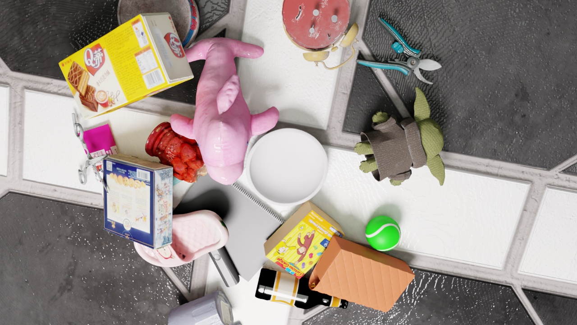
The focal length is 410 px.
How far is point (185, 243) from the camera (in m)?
0.760
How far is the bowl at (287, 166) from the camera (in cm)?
76.4
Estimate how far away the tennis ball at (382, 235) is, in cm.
77.6
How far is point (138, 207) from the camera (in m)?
0.724
